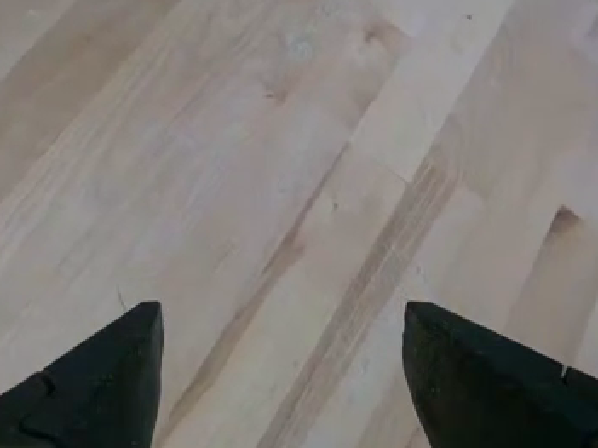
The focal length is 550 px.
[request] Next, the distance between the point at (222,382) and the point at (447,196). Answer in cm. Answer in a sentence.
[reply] The vector from the point at (222,382) to the point at (447,196) has a length of 18.3 centimeters.
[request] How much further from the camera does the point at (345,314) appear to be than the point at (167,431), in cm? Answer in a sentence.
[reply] From the viewpoint, the point at (345,314) is farther than the point at (167,431) by approximately 4.6 centimeters.
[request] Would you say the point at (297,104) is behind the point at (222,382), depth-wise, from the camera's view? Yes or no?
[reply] yes
